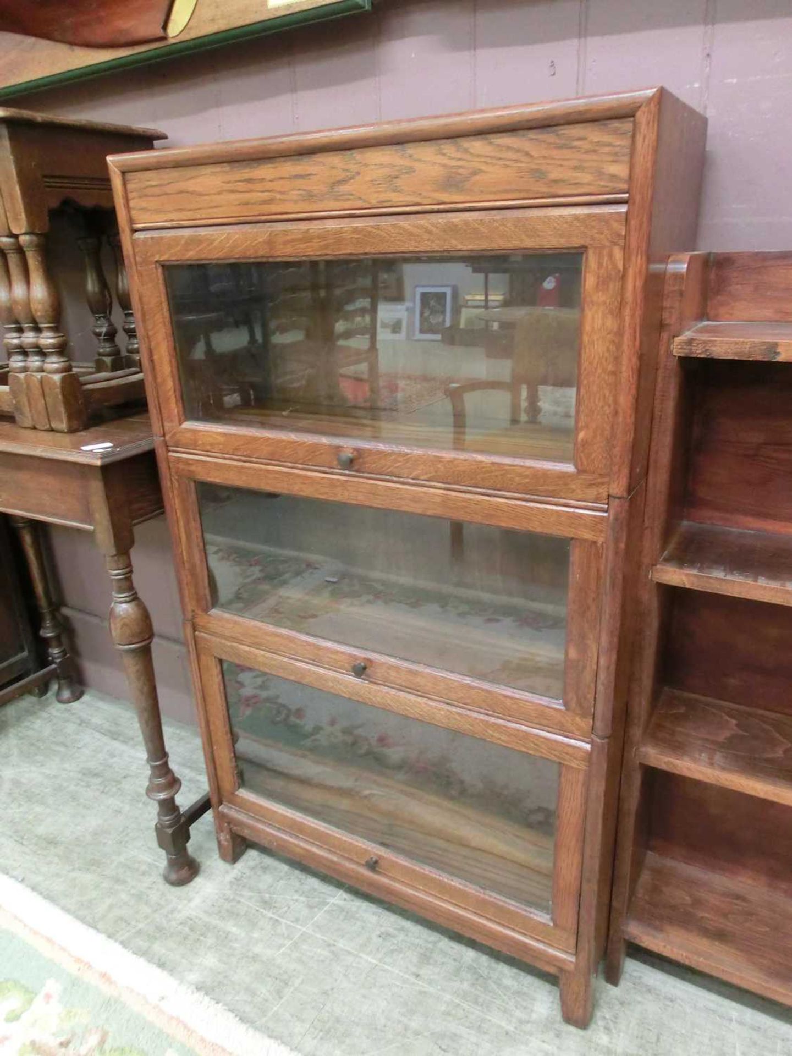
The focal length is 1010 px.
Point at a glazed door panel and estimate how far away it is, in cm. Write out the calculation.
Position in the image: (397, 346)
Edge pixels: (160, 334), (617, 355)
Span in the image = √((617 − 160)² + (355 − 334)²) = 457 px
Physical span ≈ 77.5 cm
Distance = focal length × physical span ÷ span in the image = 1010 × 77.5 ÷ 457 = 171.3 cm
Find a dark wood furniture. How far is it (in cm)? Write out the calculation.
Position in the image: (414, 527)
Edge pixels: (401, 128), (439, 920)
Span in the image = √((439 − 401)² + (920 − 128)²) = 793 px
Physical span ≈ 142.1 cm
Distance = focal length × physical span ÷ span in the image = 1010 × 142.1 ÷ 793 = 181.0 cm
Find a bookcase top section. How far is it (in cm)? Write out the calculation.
Position in the image: (413, 165)
Edge pixels: (117, 194), (700, 135)
Span in the image = √((700 − 117)² + (194 − 135)²) = 586 px
Physical span ≈ 88.2 cm
Distance = focal length × physical span ÷ span in the image = 1010 × 88.2 ÷ 586 = 152.0 cm
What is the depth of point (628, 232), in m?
1.42
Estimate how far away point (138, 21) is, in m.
2.16
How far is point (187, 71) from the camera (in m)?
2.24
